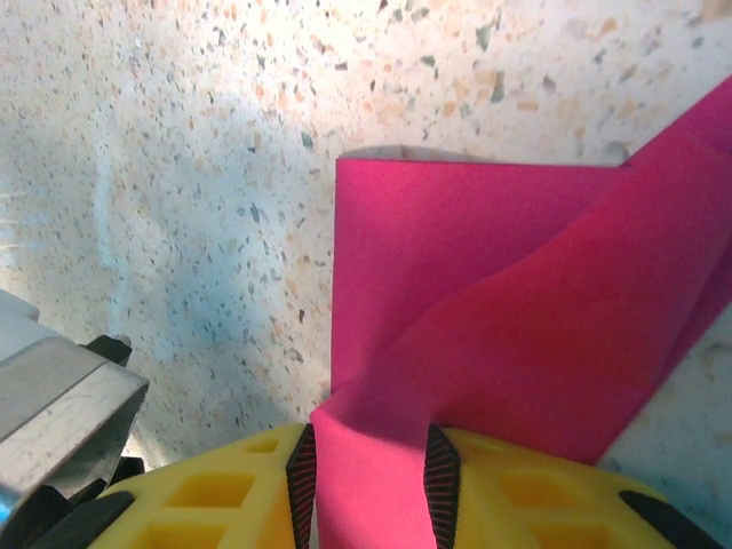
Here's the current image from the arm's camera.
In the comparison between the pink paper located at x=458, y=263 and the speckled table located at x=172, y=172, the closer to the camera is the pink paper.
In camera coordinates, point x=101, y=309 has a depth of 0.198 m.
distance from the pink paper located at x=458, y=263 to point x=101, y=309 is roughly 0.180 m
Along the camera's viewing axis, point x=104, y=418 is 0.087 m out.
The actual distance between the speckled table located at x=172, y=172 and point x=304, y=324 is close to 0.069 m.
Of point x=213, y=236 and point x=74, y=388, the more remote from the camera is point x=213, y=236.
